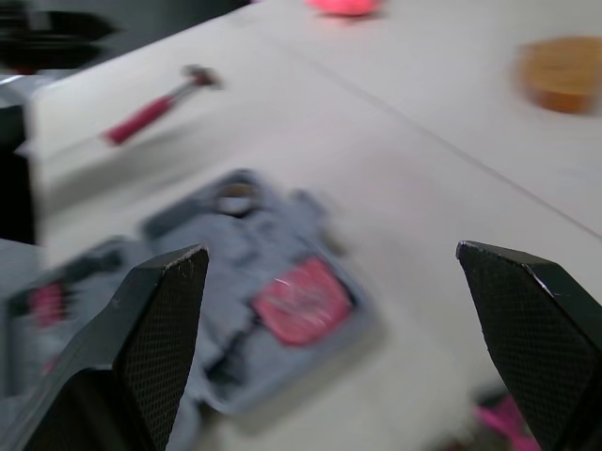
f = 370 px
Question: More than 1.2 m between the camera and the point at (173,117)? Yes or no?
Answer: no

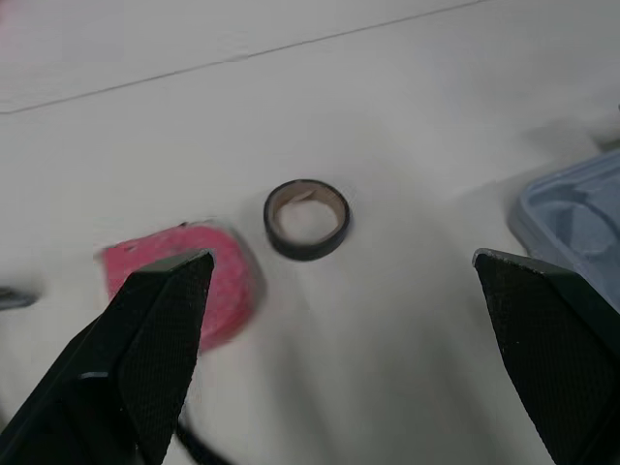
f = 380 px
Question: More than 0.06 m between the camera and the point at (387,446)? Yes or no?
Answer: yes

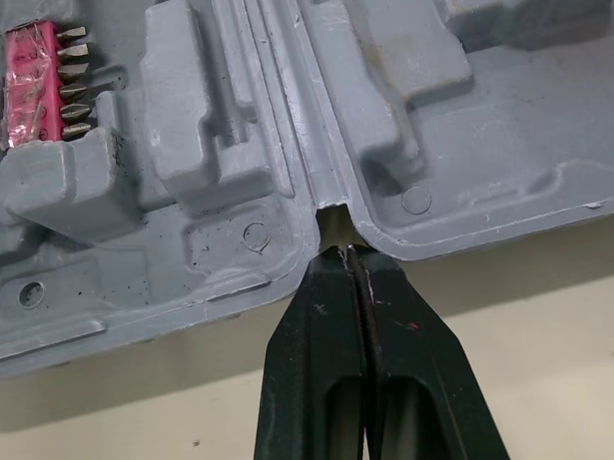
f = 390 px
Question: More than 0.2 m between the camera and the point at (223,141)? Yes or no?
Answer: no

